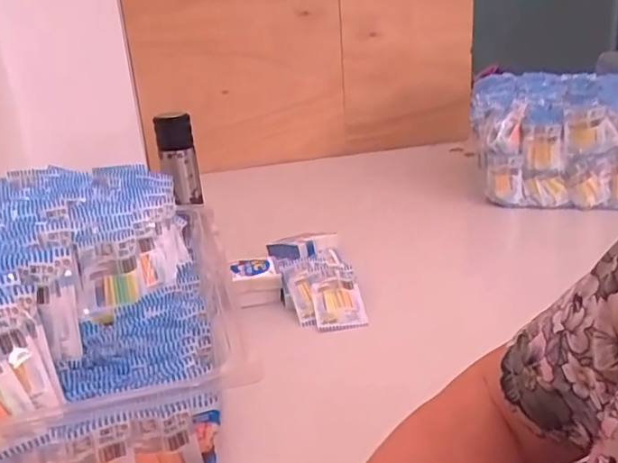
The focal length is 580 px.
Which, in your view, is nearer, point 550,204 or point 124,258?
point 124,258

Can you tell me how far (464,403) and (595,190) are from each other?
0.796 m

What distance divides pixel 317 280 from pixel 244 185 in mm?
808

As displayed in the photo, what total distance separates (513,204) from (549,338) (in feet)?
2.636

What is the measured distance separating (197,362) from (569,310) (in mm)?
296

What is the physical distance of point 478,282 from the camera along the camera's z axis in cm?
115.8

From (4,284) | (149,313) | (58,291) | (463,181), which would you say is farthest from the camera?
(463,181)

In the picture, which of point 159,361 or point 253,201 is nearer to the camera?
point 159,361

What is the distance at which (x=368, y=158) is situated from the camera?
65.18 inches

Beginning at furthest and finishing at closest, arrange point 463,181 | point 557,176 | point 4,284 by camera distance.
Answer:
point 463,181 → point 557,176 → point 4,284

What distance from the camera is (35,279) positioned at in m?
0.465

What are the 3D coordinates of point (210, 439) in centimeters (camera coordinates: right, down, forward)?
(-7.7, 16.4, 45.5)

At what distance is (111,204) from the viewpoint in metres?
0.652

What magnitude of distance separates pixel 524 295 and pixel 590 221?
0.190 metres

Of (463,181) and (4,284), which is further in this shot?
(463,181)

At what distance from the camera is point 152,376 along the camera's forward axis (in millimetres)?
469

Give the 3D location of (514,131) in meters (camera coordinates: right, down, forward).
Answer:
(0.363, -0.178, 1.012)

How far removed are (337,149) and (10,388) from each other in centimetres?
132.7

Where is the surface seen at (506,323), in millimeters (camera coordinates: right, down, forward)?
(388, 181, 1127)

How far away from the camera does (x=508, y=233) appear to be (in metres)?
1.192

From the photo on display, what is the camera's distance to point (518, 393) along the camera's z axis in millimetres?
350

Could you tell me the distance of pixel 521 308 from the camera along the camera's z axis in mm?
1127

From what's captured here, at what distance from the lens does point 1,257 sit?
0.472 m
